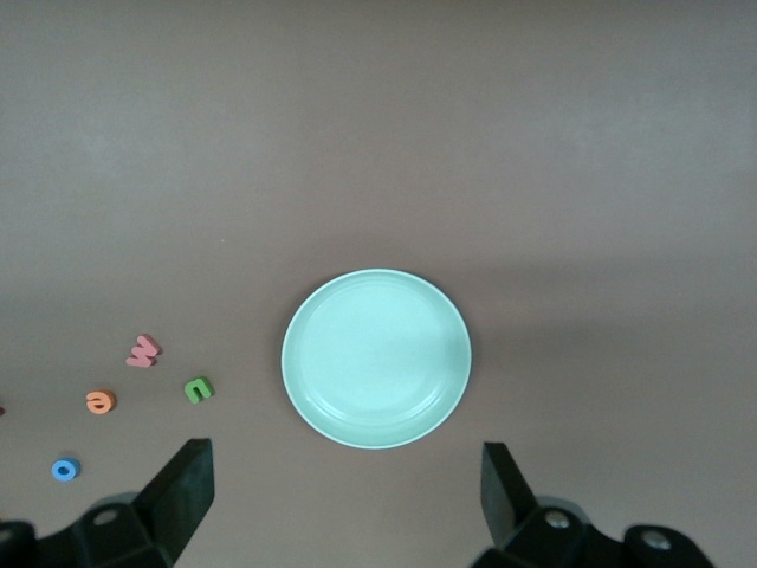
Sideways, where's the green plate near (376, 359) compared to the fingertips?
right: 0.9 cm
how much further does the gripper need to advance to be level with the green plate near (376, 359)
33.4 cm
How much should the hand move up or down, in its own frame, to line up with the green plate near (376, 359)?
down: 5.9 cm
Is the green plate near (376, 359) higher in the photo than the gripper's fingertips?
yes
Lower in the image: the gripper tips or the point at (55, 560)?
the point at (55, 560)
